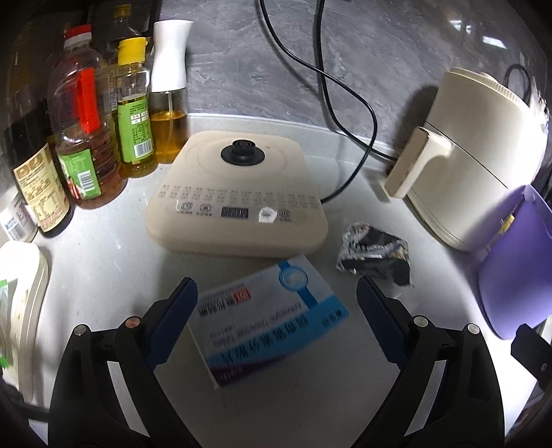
depth to the point at column 242, row 187 - 216 mm
depth to the point at column 332, row 200 - 275 mm
depth to the blue medicine box at column 269, row 320 - 127 mm
depth to the point at column 254, row 81 - 278 mm
depth to the point at column 212, row 301 - 129 mm
depth to the point at column 99, row 248 - 158 mm
the point at column 316, row 165 depth from viewpoint - 338 mm
the point at column 355, row 121 observed depth - 332 mm
